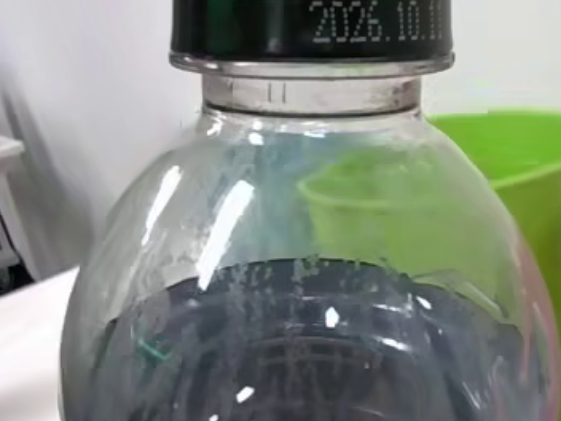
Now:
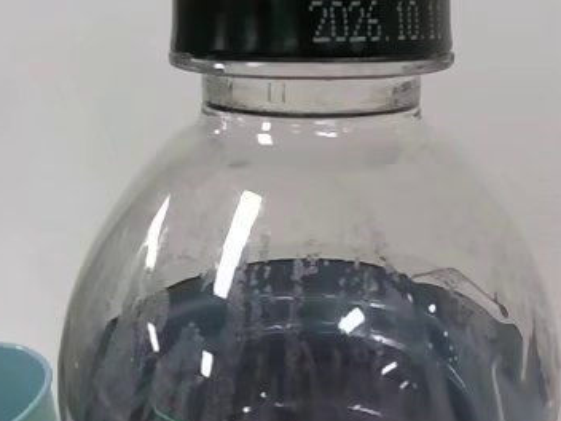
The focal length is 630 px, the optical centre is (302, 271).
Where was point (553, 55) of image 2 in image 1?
out of view
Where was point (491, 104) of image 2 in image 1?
out of view
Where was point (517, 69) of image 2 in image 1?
out of view
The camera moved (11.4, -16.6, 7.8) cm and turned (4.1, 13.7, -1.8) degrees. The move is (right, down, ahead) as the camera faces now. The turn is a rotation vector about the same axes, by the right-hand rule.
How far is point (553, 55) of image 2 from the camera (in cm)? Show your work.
Match in image 1: out of view, so can't triangulate
Depth ≈ 34.6 cm
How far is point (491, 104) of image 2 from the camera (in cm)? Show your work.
Match in image 1: out of view, so can't triangulate
Depth ≈ 37.1 cm
